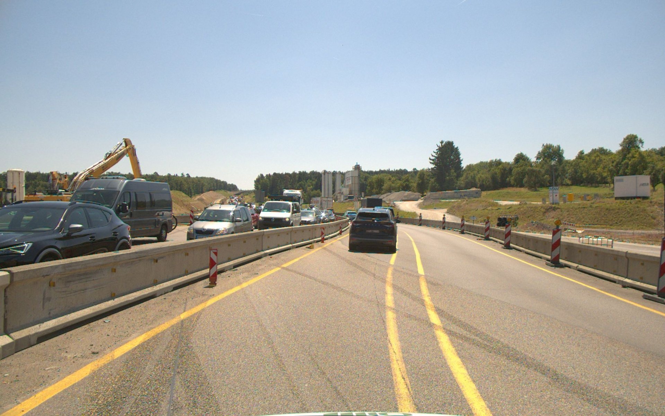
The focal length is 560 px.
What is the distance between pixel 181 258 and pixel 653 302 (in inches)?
353

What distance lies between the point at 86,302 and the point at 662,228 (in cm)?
7468

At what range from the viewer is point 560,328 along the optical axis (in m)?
7.51

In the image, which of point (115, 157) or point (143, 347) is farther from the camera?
point (115, 157)

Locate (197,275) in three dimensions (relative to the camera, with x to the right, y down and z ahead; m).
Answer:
(-2.79, 1.33, 11.12)

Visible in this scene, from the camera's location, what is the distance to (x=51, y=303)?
6.38 metres

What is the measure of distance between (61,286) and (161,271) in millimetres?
3055

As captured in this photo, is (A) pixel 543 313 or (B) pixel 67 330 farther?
(A) pixel 543 313

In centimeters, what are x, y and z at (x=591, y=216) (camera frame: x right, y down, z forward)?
(3513, 163, 7758)

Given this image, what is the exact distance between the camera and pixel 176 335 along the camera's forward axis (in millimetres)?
6544

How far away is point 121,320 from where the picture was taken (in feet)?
24.4

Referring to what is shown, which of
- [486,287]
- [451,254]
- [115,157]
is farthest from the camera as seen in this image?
[115,157]

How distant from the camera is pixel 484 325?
7537mm

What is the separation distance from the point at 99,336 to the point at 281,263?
901 cm

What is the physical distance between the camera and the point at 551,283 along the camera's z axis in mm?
13003

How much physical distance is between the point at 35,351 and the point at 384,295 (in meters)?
5.82

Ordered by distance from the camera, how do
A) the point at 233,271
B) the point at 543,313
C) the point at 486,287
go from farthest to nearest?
1. the point at 233,271
2. the point at 486,287
3. the point at 543,313

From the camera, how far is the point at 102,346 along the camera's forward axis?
5866 mm

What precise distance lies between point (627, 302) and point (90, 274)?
9.06m

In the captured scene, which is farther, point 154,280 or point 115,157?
point 115,157

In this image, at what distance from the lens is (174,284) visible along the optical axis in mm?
9983

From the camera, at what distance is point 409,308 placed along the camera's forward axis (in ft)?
28.7

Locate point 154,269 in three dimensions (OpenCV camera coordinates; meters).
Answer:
(-3.08, 1.04, 9.37)
